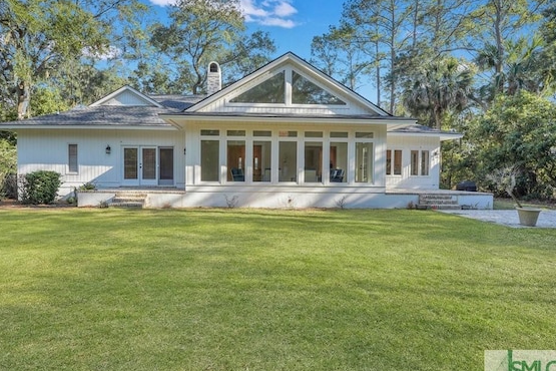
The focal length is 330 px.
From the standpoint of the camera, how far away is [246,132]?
12.3 meters

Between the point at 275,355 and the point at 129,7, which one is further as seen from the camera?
the point at 129,7

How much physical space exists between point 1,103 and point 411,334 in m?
29.4

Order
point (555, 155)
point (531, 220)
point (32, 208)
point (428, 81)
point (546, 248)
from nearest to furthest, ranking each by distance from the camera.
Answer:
point (546, 248), point (531, 220), point (32, 208), point (555, 155), point (428, 81)

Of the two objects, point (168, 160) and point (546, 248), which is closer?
point (546, 248)

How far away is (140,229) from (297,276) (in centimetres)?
467

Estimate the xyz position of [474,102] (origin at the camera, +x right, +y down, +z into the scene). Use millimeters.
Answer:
(14672, -6204, 25308)

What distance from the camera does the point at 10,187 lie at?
1324cm

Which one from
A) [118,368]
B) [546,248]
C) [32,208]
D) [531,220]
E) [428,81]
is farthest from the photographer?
[428,81]

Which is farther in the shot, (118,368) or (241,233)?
(241,233)

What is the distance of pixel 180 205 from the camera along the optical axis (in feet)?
39.4

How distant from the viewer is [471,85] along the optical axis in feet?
70.1

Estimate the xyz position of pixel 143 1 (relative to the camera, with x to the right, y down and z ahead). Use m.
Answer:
(-9.89, -13.52, 23.82)

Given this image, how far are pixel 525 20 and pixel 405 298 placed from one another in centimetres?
3027

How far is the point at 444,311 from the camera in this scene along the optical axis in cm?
358

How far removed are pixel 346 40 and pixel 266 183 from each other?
2304 cm

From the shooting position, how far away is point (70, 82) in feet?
84.5

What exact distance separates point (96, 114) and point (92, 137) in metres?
1.50

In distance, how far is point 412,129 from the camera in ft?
52.8

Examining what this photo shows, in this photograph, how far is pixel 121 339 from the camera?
2.91m

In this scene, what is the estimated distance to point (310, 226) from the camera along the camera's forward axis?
8.60 m

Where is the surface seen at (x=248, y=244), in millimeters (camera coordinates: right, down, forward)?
(-572, 1136, 6455)

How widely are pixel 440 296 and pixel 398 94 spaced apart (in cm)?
2851
